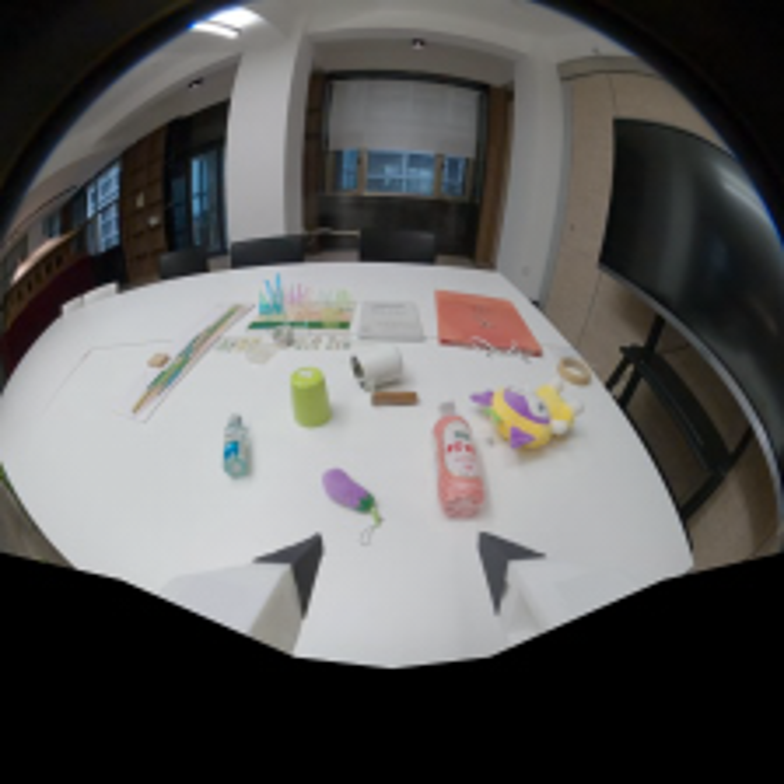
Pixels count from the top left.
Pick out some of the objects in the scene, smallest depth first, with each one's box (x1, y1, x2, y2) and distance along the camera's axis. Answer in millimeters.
- pink bottle: [434, 402, 483, 518]; 375 mm
- purple eggplant toy: [322, 469, 382, 525]; 407 mm
- small blue bottle: [224, 413, 248, 480]; 448 mm
- yellow plush toy: [472, 388, 553, 448]; 477 mm
- green cylindrical container: [290, 368, 332, 427]; 489 mm
- white cup: [350, 346, 402, 392]; 584 mm
- tape roll: [556, 357, 592, 385]; 687 mm
- gray notebook: [357, 301, 424, 343]; 843 mm
- orange folder: [434, 290, 542, 357]; 884 mm
- black chair: [231, 234, 304, 270]; 1543 mm
- black chair: [158, 248, 210, 280]; 1691 mm
- black chair: [360, 228, 438, 266]; 1732 mm

